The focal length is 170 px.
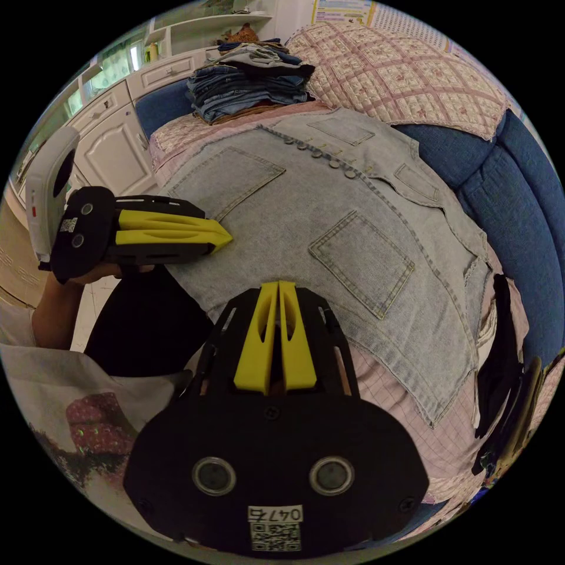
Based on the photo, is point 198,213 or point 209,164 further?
point 209,164

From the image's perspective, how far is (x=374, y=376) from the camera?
0.317m

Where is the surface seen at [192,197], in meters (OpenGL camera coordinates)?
(-0.299, 0.295, -0.439)

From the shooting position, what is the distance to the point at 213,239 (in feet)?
1.153

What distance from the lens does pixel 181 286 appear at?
14.27 inches

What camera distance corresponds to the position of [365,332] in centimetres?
32.2

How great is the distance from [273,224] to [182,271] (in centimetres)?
25.2

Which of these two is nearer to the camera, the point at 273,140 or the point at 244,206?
the point at 244,206

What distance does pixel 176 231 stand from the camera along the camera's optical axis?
0.291 m

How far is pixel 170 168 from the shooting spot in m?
0.525

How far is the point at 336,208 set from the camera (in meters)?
0.430

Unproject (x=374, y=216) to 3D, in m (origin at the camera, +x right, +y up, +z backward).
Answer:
(0.266, 0.220, -0.432)

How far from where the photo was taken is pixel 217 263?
1.206ft

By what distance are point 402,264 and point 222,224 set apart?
492 mm

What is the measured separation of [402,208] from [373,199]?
0.131 meters

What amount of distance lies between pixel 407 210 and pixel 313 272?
1.510 ft

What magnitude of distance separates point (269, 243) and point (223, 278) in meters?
0.135

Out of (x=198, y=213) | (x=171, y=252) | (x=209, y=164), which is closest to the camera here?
(x=171, y=252)

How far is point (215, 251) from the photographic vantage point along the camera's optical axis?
373 mm

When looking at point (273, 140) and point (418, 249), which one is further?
point (273, 140)

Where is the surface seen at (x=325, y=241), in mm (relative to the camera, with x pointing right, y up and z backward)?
(97, 117, -390)

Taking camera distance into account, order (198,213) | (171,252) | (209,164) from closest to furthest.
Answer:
1. (171,252)
2. (198,213)
3. (209,164)

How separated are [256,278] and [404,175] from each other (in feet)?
2.640
